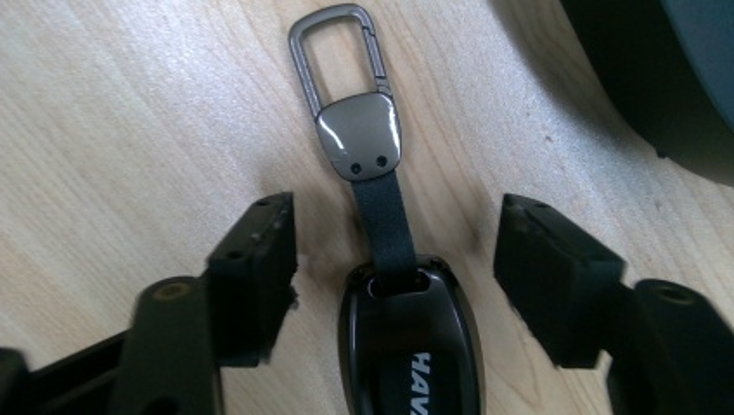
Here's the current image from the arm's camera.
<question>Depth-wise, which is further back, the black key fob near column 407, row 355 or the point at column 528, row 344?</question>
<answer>point at column 528, row 344</answer>
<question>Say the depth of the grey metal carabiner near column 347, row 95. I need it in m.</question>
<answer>0.102</answer>
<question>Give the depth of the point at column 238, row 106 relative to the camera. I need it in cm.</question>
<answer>10.3</answer>
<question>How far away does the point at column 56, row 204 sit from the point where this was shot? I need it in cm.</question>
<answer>11.0</answer>
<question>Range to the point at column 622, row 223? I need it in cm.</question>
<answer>11.3</answer>
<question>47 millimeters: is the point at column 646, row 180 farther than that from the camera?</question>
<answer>Yes.</answer>
